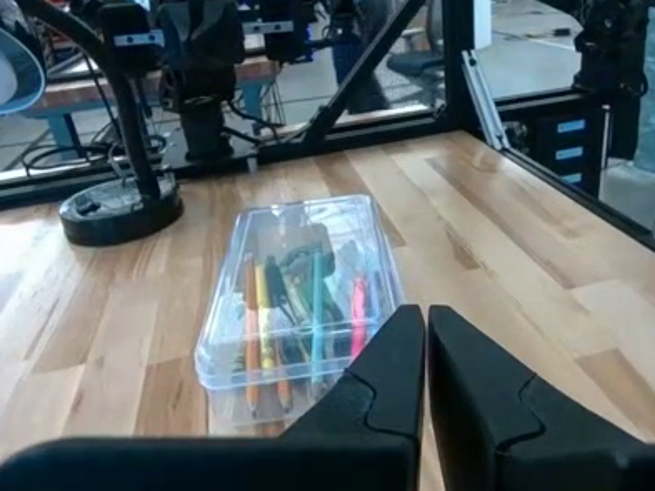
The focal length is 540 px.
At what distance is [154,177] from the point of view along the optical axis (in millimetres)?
630

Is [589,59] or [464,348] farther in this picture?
[589,59]

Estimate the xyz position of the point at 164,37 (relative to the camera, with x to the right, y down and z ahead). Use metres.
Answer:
(-0.155, -0.200, 0.531)

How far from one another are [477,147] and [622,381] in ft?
1.502

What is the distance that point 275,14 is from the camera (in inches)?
21.15

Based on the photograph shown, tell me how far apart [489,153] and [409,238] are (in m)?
0.242

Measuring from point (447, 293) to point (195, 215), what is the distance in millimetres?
330

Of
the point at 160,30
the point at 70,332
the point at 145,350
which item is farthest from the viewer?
the point at 160,30

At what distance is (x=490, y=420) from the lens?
0.063m

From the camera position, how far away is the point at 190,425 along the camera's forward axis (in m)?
0.334

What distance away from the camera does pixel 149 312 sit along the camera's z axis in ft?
1.503

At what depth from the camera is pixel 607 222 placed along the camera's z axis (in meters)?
0.477

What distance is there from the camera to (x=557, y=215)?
505mm

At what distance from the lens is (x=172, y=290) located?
19.05 inches

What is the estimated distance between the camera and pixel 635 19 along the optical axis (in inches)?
29.07

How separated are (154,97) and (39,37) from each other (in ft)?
0.886

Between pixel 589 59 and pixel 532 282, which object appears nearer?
pixel 532 282

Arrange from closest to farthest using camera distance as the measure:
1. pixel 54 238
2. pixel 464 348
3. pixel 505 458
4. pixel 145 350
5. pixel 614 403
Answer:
pixel 505 458
pixel 464 348
pixel 614 403
pixel 145 350
pixel 54 238

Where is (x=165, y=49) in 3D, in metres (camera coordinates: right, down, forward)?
(-0.156, -0.192, 0.540)

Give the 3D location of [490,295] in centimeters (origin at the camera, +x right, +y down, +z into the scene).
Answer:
(12.6, 3.8, 40.4)

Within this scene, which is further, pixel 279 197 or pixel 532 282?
pixel 279 197

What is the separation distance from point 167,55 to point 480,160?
0.377 meters

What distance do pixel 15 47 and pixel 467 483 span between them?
487 millimetres
